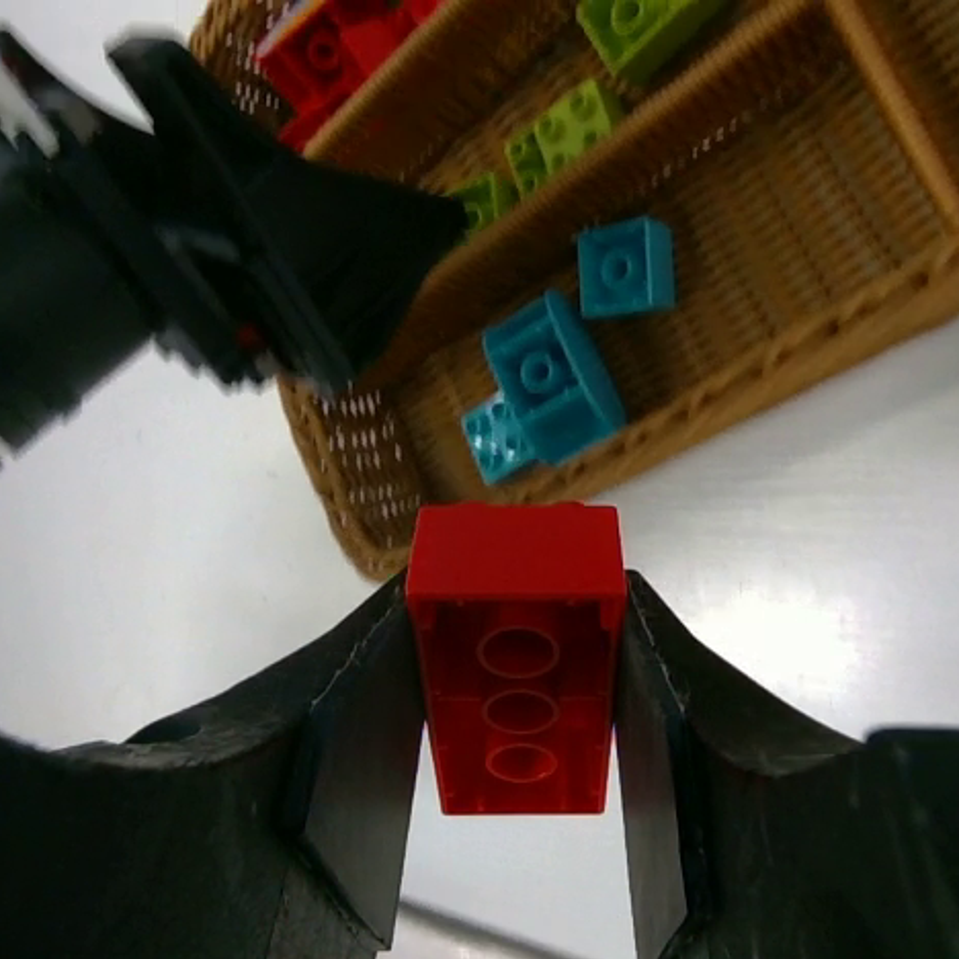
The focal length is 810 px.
How far is the fingertip position from the red lego @ [517, 656]? Use centimetres. A rough figure will do. About 2cm
